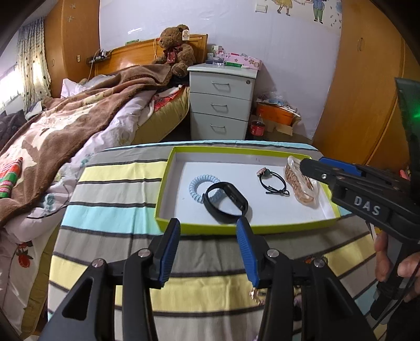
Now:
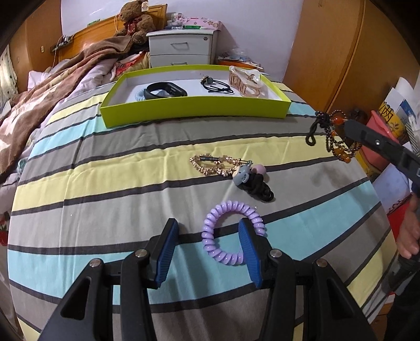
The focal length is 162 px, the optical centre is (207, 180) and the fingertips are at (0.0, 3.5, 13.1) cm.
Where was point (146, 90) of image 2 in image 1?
[206, 196]
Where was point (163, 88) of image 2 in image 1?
[221, 186]
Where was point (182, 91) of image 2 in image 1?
[243, 201]
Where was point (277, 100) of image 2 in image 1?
[332, 219]
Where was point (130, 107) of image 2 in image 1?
[192, 226]
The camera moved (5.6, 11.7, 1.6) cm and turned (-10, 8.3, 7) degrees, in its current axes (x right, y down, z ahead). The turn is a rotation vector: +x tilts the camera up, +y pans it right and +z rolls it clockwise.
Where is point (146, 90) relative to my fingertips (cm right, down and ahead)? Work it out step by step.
In image 1: (206, 196)
Lens distortion: too large to triangulate
Depth by eye ≈ 19.5 cm
Right of the camera ≈ -8.8 cm
Down from the camera ≈ -13.0 cm
Offset = (right, down, depth) - fingertips = (-8.8, -13.0, 19.5) - (0.0, 3.5, 13.1) = (-8.8, -16.5, 6.4) cm
Between the fingers? no
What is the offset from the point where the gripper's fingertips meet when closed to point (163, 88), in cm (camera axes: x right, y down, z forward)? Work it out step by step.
In image 1: (221, 186)
Lens distortion: too large to triangulate
Depth by eye ≈ 22.2 cm
Right of the camera ≈ -7.1 cm
Down from the camera ≈ -14.9 cm
Offset = (right, down, depth) - fingertips = (-7.1, -14.9, 22.2) - (0.0, 3.5, 13.1) = (-7.1, -18.4, 9.1) cm
Between the fingers? no
